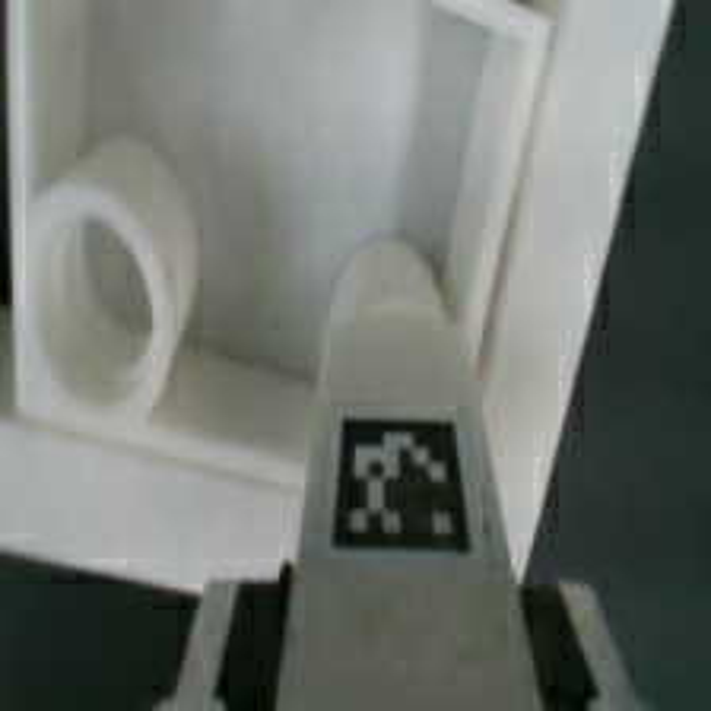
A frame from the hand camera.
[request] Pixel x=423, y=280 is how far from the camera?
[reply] Somewhere near 12.8 centimeters.
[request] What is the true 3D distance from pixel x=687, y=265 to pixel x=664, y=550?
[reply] I get 5.8 centimeters.
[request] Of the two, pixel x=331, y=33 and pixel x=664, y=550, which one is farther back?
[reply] Pixel x=664, y=550 lies farther out.
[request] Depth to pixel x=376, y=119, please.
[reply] Roughly 12.9 centimeters.
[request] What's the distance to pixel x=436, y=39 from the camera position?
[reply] 12.6 centimeters or so.
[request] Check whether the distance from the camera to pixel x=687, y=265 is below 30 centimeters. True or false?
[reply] True
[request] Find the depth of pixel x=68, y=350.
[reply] Approximately 11.5 centimeters.
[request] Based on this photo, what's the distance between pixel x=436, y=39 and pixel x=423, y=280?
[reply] About 3.4 centimeters apart.
